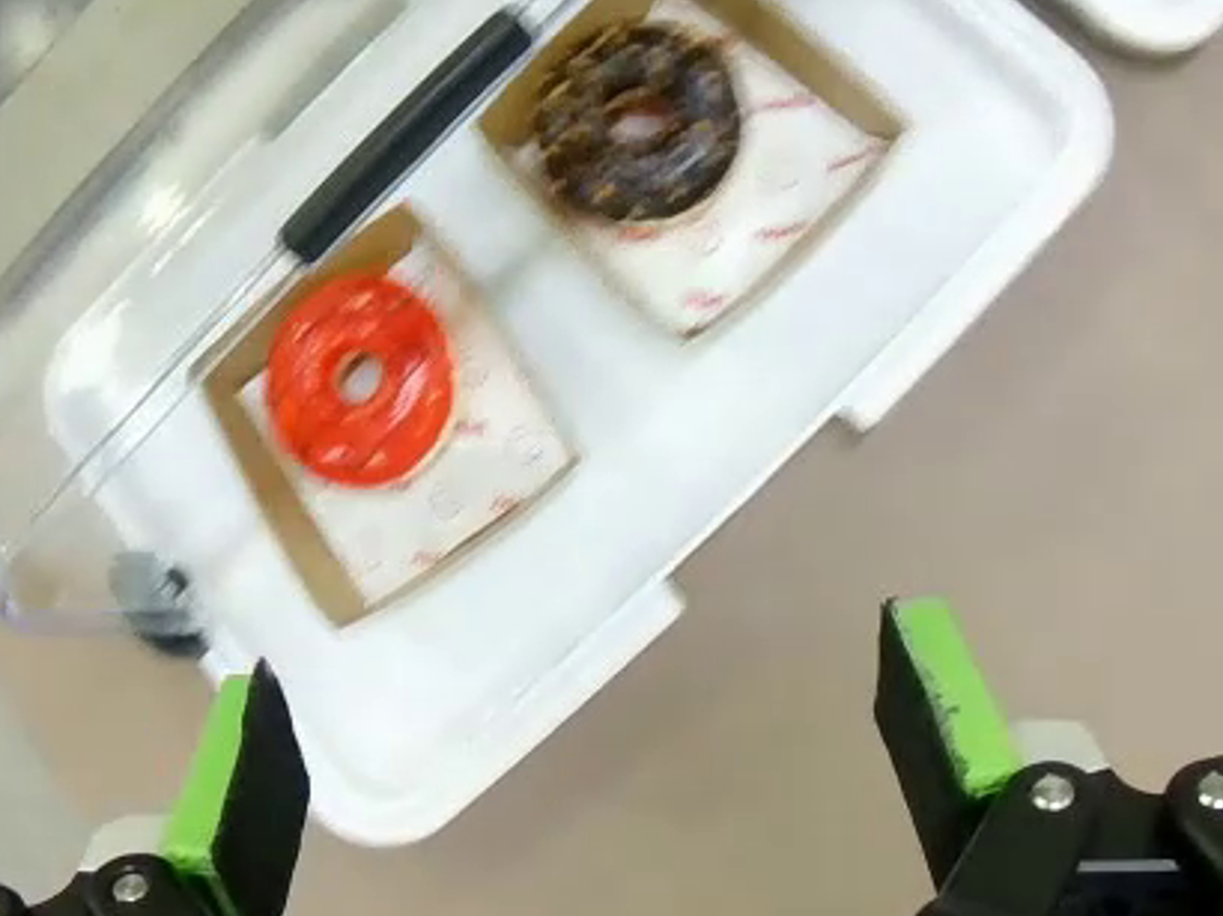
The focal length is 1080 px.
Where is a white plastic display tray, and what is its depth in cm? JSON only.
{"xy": [419, 702], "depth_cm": 45.6}
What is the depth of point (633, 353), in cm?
46.1
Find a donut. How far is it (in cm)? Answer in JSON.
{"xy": [359, 380], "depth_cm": 47.2}
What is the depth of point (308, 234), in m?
0.295
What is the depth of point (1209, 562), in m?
0.377
